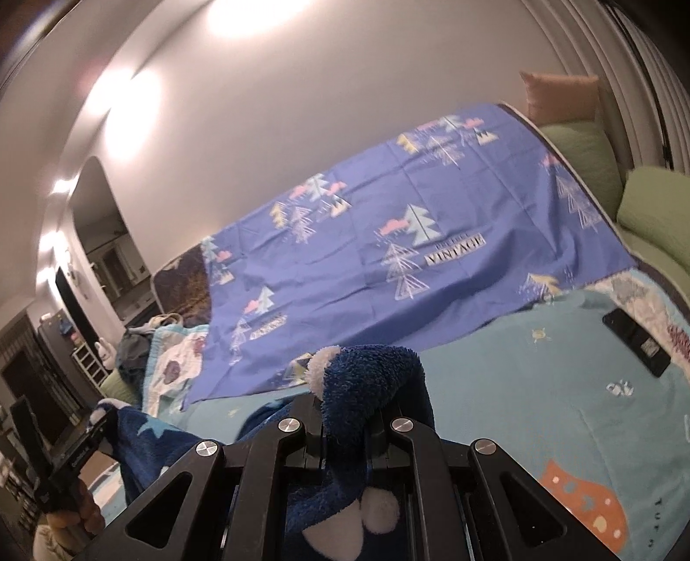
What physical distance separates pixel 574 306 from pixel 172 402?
1190 mm

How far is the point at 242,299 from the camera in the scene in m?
0.998

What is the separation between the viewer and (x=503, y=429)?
0.218 metres

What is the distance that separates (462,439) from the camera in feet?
0.760

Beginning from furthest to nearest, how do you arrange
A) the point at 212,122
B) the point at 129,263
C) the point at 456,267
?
the point at 129,263, the point at 212,122, the point at 456,267

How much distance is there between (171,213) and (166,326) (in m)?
0.673

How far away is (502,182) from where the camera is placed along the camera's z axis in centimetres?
66.4

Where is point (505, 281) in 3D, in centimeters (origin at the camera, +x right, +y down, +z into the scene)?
(36.2, -0.4, 53.1)

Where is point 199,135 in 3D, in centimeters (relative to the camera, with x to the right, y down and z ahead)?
(-72.7, -74.8, 107.4)

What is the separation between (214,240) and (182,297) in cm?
33.4

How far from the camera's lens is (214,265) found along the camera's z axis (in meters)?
1.121

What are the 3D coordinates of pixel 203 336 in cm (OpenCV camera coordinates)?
(-60.1, 22.5, 100.8)

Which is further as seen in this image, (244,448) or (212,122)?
(212,122)

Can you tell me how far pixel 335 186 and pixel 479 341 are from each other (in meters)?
0.778

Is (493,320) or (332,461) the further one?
(493,320)

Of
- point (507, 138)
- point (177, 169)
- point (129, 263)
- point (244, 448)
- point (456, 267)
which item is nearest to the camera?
point (244, 448)

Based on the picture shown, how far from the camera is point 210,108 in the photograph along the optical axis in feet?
3.309

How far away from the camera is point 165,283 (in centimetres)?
117.8

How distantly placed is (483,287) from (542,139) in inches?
24.58

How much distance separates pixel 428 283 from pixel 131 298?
3667 millimetres

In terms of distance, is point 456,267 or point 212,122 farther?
point 212,122

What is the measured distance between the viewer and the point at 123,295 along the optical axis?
2.638 meters

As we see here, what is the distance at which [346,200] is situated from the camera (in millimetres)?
911
